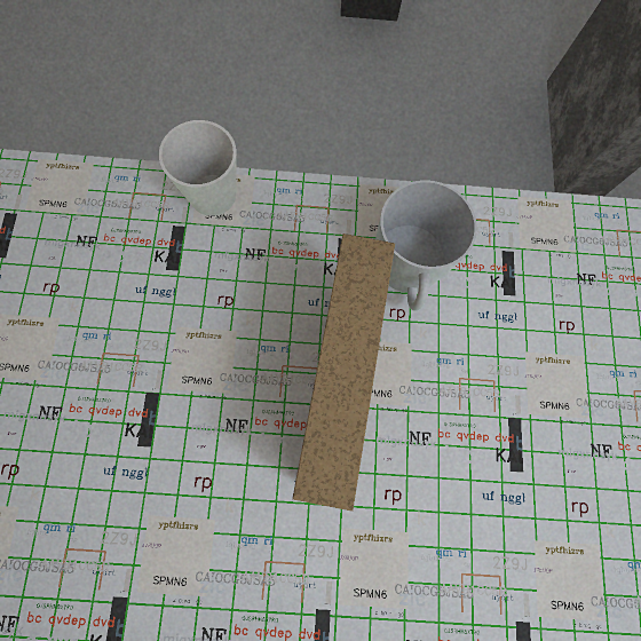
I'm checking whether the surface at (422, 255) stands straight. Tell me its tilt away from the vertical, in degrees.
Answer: 90 deg
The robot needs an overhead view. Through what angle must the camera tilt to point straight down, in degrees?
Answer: 15 deg
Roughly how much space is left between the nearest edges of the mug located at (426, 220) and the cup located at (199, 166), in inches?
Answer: 6.0 inches
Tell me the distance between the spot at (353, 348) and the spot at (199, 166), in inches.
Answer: 12.1 inches
